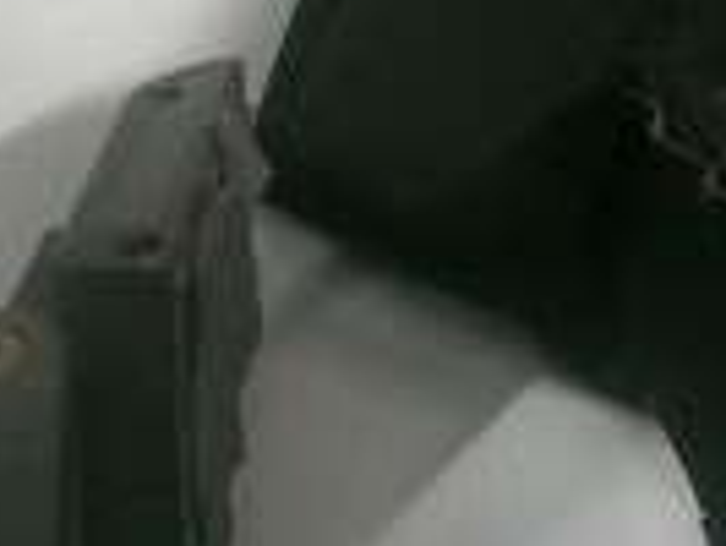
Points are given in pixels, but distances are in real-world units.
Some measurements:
- distance from the spot at pixel column 515, row 543 to the spot at pixel column 286, row 374: 3 cm
- the spot at pixel column 433, row 2 distance to camera: 10 cm
- the spot at pixel column 19, row 150 depth from viewpoint: 10 cm
